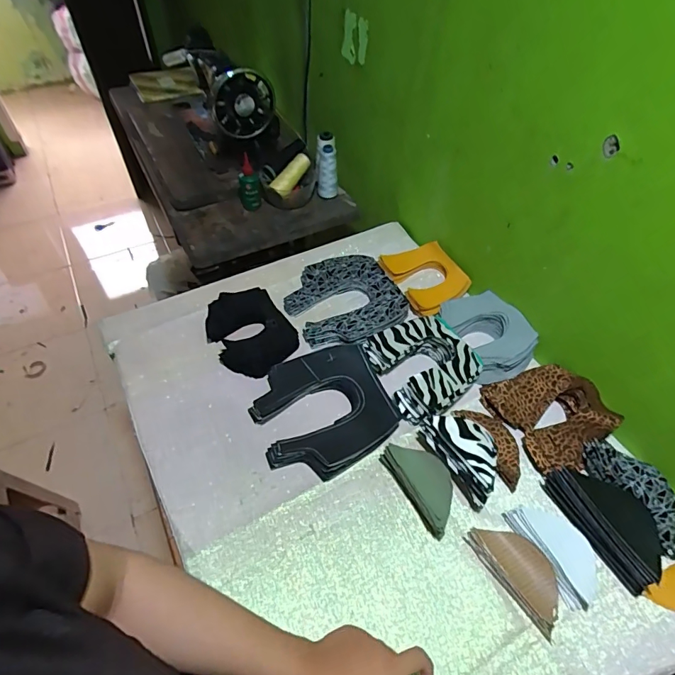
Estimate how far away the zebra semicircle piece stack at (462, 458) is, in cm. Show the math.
Edge pixels: (433, 416), (492, 492)
True span ≈ 12.8 cm
Apparent span = √((492 − 433)² + (492 − 416)²) = 96 px
Focal length ≈ 440 px
Depth = focal length × true span / apparent span = 440 × 12.8 / 96 = 58.7 cm
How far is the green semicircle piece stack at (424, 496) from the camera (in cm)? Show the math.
Edge pixels: (385, 446), (444, 533)
True span ≈ 13.6 cm
Apparent span = √((444 − 385)² + (533 − 446)²) = 105 px
Depth = focal length × true span / apparent span = 440 × 13.6 / 105 = 57.0 cm
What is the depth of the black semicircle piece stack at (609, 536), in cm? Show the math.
Edge pixels: (564, 468), (659, 581)
True span ≈ 18.3 cm
Apparent span = √((659 − 564)² + (581 − 468)²) = 148 px
Depth = focal length × true span / apparent span = 440 × 18.3 / 148 = 54.4 cm
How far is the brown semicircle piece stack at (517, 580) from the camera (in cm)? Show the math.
Edge pixels: (470, 529), (553, 627)
True span ≈ 15.3 cm
Apparent span = √((553 − 470)² + (627 − 529)²) = 128 px
Depth = focal length × true span / apparent span = 440 × 15.3 / 128 = 52.6 cm
